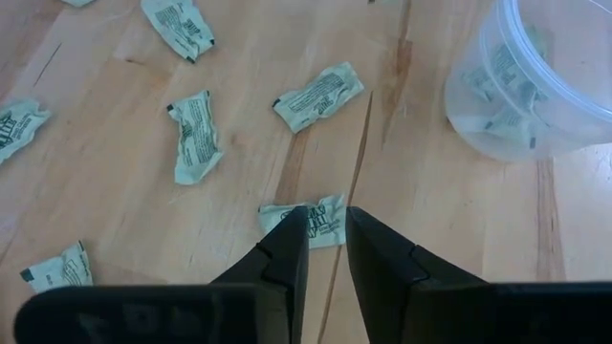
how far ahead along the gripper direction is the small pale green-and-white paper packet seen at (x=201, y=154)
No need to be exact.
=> Approx. 8 centimeters.
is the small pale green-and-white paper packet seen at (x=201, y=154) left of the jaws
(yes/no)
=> yes
